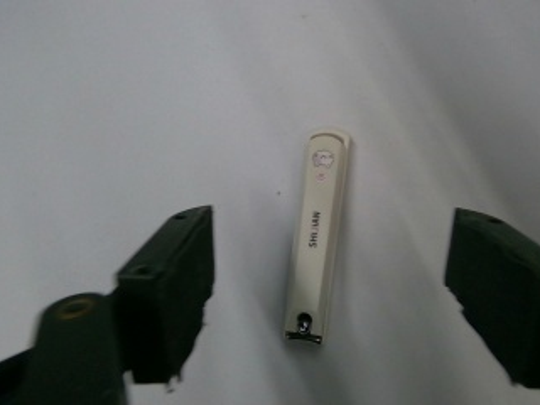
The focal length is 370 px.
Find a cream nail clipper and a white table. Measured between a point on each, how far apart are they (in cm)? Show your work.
Cream nail clipper: at (321, 237), depth ≈ 11.3 cm
White table: at (64, 102), depth ≈ 15.1 cm
Difference across the image ≈ 11.6 cm
Depth difference = 15.1 − 11.3 = 3.8 cm
Straight-line distance = √(difference across the image² + depth difference²) = √(11.6² + 3.8²) = 12.2 cm
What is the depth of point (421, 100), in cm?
13.1
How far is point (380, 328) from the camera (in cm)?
11.7
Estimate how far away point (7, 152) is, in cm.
14.9
